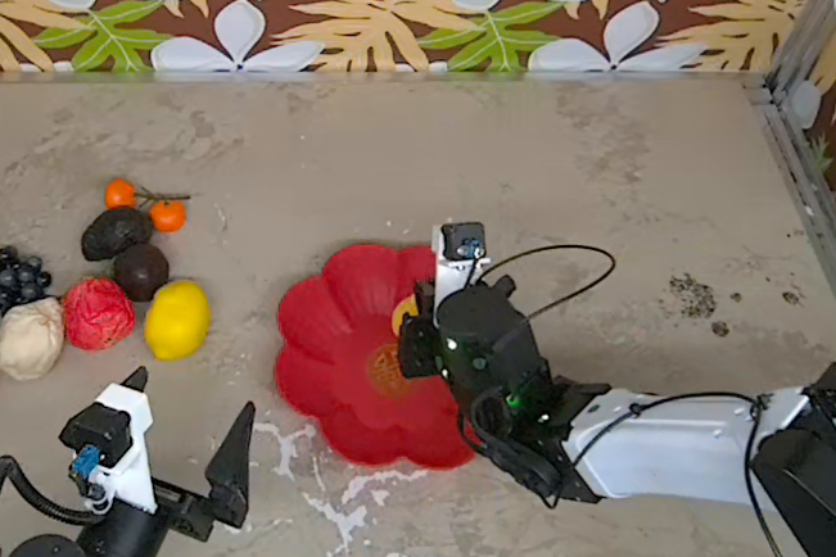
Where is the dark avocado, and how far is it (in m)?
(105, 232), 1.010 m
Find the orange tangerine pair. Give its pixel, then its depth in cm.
(168, 212), 106.1 cm
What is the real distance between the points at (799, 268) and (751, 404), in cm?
59.2
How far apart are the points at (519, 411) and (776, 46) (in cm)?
78.0
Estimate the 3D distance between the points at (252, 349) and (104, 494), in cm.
35.9
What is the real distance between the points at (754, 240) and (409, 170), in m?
0.398
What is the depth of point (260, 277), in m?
1.037
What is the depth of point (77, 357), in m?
0.976
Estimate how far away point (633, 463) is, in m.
0.622
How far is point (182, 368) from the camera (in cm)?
95.9
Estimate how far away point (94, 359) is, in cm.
96.5
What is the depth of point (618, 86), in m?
1.238
